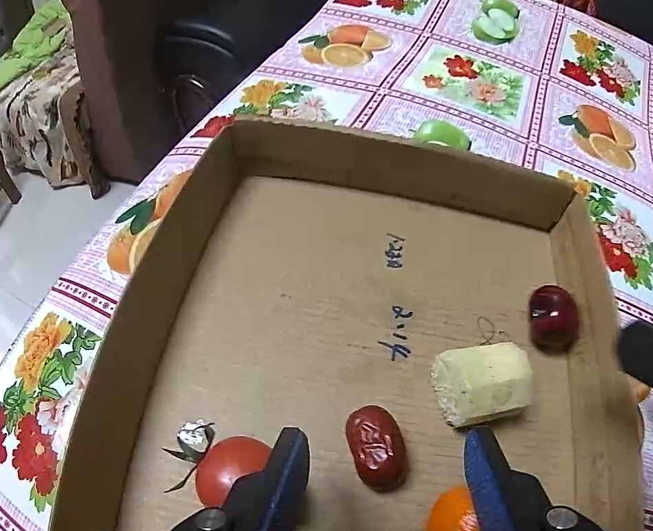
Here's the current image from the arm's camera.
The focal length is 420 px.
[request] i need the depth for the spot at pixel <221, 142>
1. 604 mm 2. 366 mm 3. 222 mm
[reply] 3.
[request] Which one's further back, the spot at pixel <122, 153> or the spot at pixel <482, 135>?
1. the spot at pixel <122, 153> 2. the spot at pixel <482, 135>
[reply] 1.
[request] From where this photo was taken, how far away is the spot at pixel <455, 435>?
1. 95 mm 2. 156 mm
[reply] 2.
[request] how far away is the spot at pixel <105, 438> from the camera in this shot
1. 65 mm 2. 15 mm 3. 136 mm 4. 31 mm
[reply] 3.
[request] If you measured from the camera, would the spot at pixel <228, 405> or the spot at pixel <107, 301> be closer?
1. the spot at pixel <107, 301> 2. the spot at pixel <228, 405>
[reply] 2.
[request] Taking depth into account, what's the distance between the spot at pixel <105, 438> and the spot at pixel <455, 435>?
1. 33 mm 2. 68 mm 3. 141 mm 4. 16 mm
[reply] 3.
